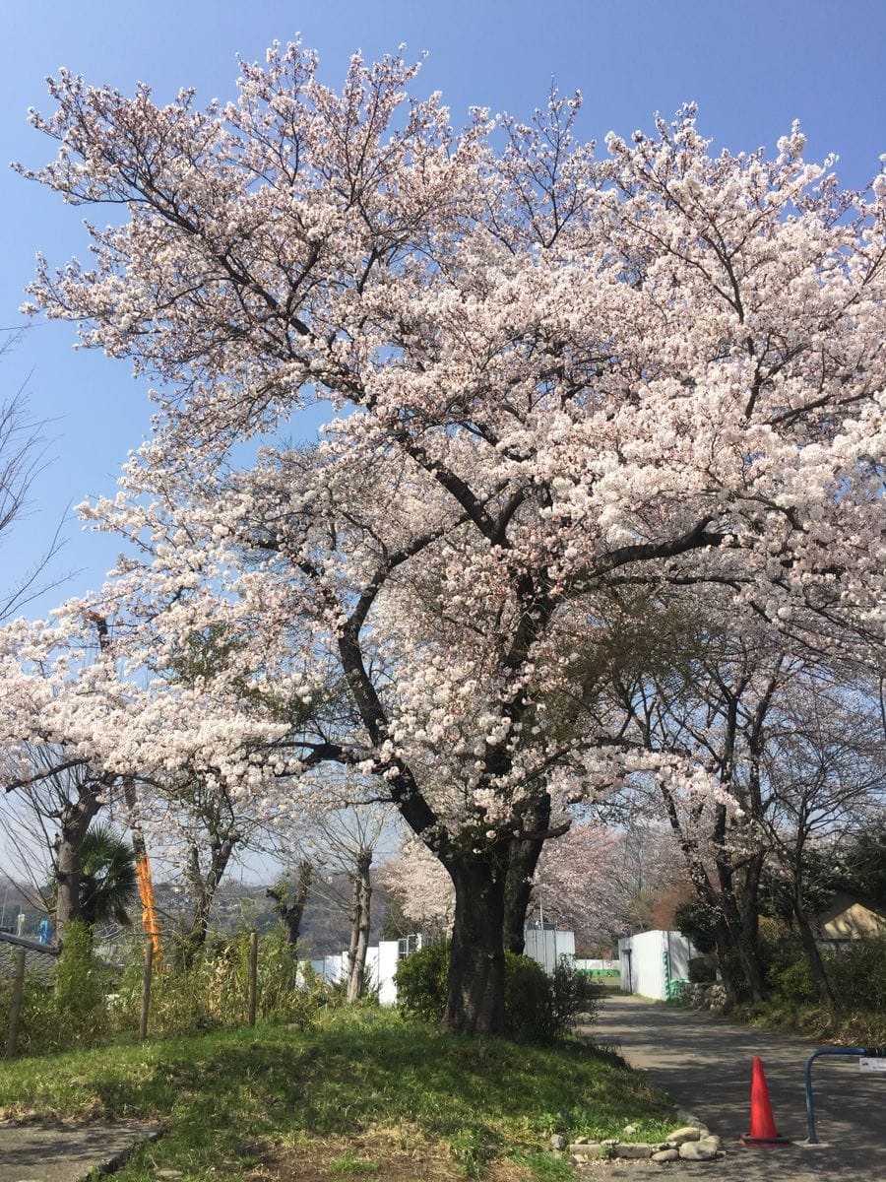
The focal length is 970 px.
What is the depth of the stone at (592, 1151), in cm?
749.8
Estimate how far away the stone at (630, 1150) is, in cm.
751.2
